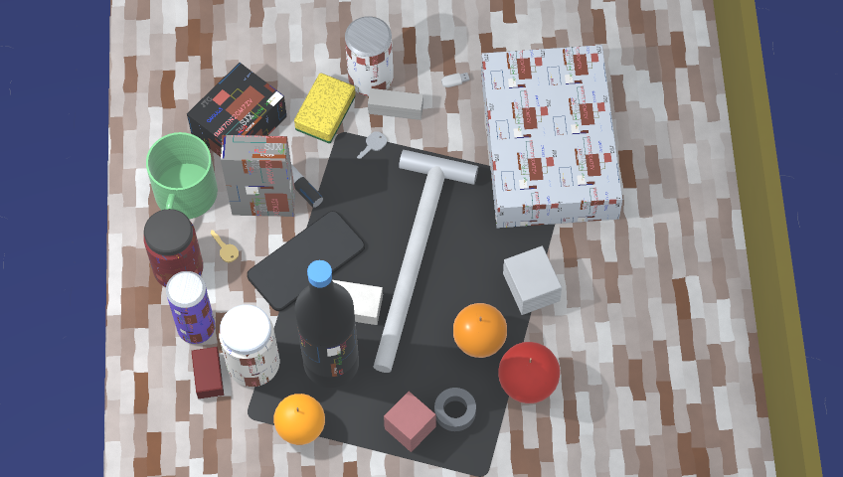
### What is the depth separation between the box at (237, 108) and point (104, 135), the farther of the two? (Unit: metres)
Close to 1.10 m.

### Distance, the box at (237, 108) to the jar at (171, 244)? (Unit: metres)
0.26 m

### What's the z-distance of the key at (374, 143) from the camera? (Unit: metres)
It's about 2.96 m away.

